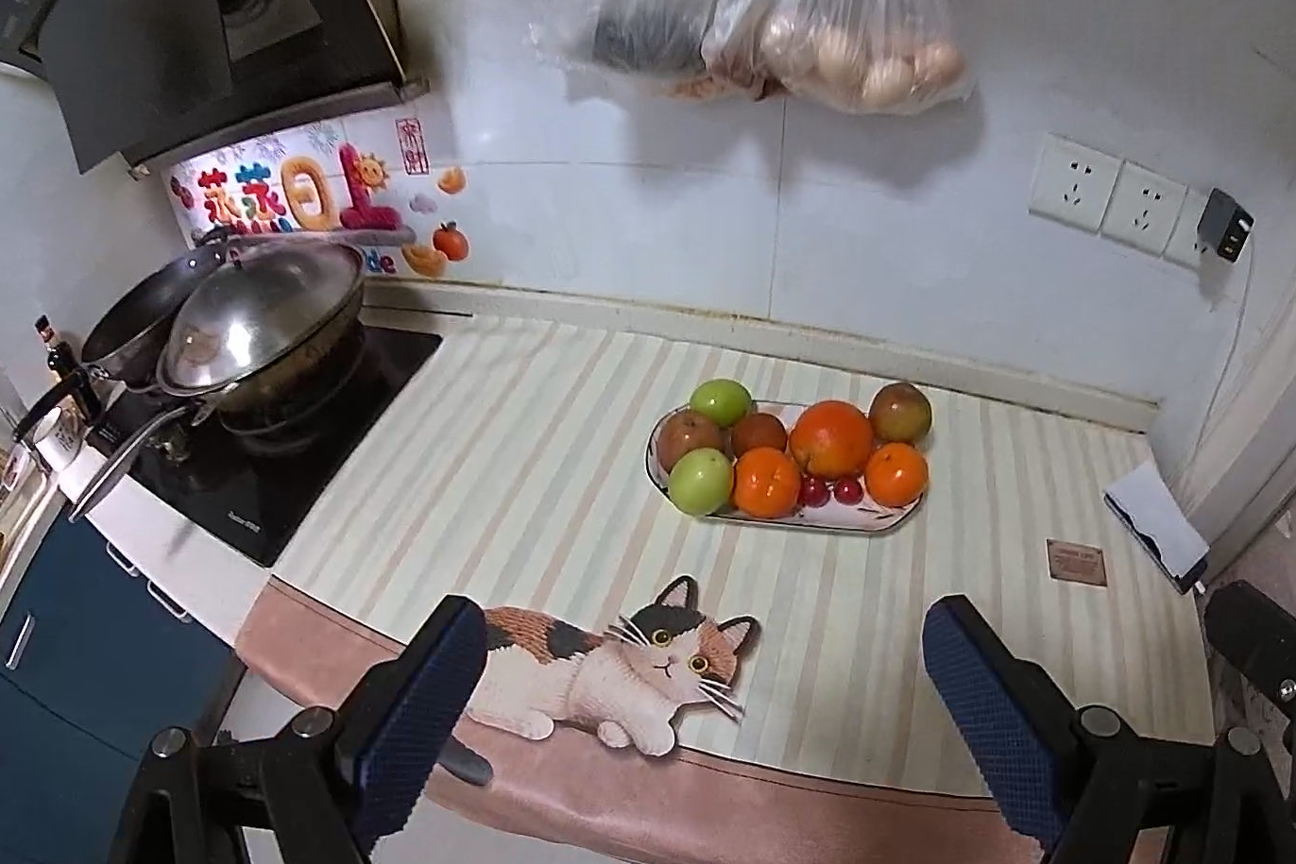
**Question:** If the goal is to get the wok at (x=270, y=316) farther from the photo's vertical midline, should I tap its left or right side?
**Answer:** Right

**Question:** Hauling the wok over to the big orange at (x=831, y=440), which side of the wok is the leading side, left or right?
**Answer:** Right

